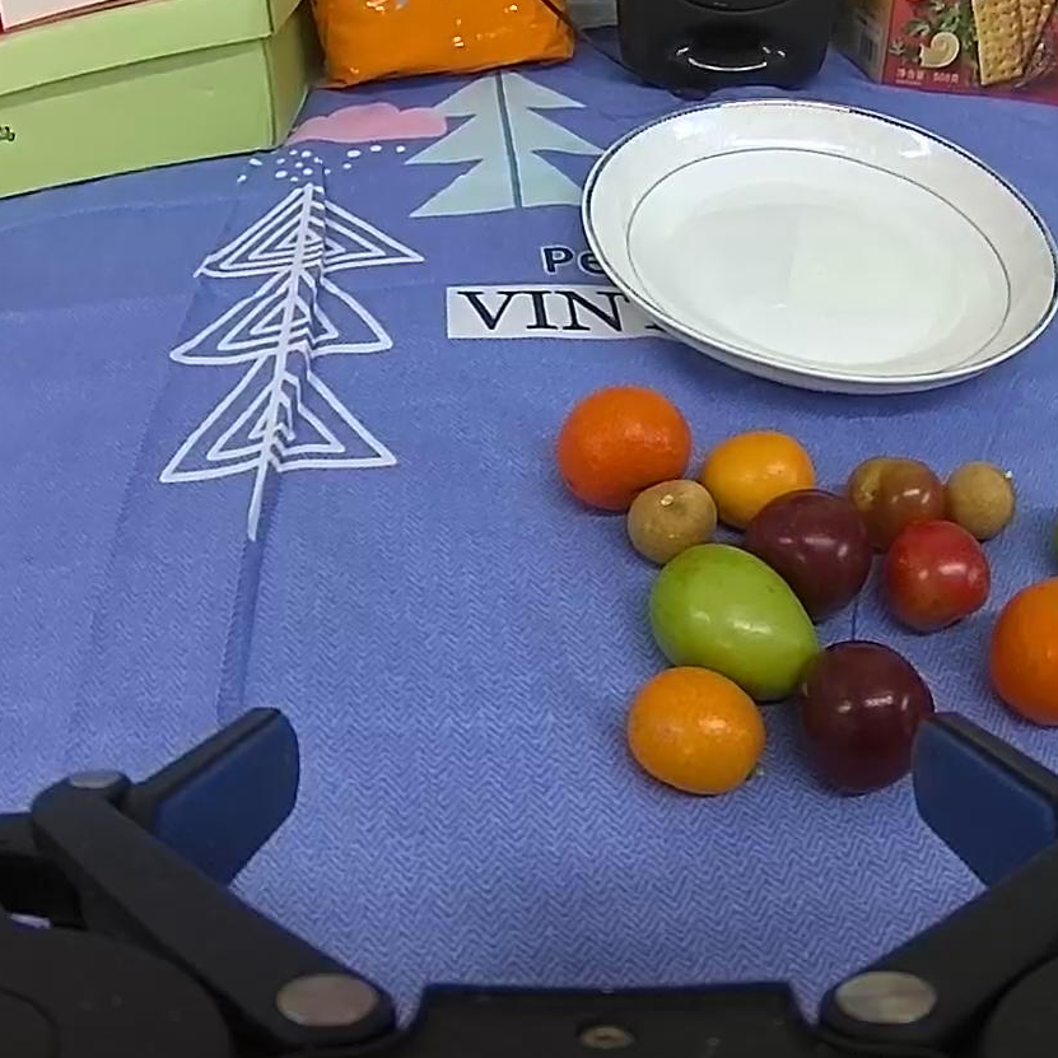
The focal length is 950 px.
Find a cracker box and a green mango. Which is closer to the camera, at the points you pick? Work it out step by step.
Cracker box: at (1030, 9), depth ≈ 46.7 cm
Green mango: at (731, 623), depth ≈ 23.5 cm
Compare the depths: 23.5 < 46.7
Answer: green mango
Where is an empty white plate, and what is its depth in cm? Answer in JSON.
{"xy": [1017, 238], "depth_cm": 37.8}
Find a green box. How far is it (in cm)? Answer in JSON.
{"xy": [75, 105], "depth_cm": 40.2}
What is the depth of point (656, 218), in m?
0.398
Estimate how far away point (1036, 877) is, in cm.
7.3
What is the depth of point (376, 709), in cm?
23.9
